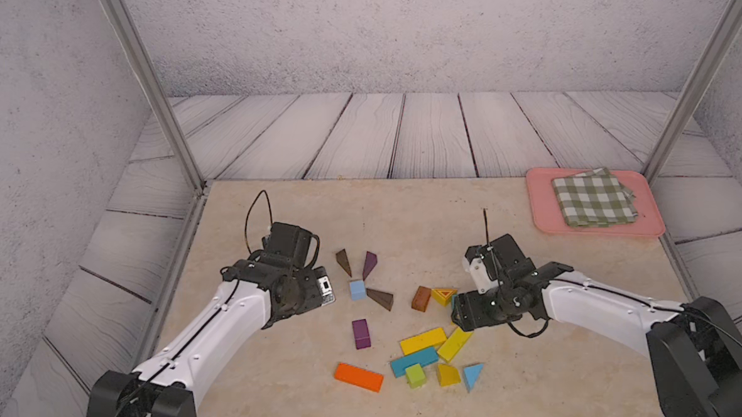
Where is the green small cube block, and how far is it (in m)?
(415, 374), 0.884 m
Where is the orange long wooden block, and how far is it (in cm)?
(345, 373), 91.3 cm
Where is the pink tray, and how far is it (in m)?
(543, 198), 1.198 m
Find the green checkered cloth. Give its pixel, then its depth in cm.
(592, 197), 118.0 cm
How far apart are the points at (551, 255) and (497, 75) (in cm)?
42.8
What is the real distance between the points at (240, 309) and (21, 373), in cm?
39.9
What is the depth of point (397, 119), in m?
1.135
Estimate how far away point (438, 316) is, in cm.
97.9
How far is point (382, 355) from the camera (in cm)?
93.4
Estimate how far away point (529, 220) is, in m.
1.147
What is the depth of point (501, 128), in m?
1.156
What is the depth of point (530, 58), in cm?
102.0
